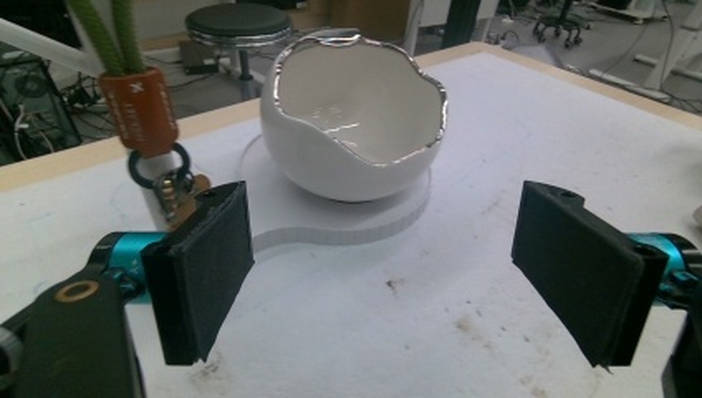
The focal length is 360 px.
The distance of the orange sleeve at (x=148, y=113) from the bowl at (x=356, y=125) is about 197 mm.
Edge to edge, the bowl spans 125 mm.
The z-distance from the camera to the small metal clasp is 174 mm.
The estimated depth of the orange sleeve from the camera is 150 mm.
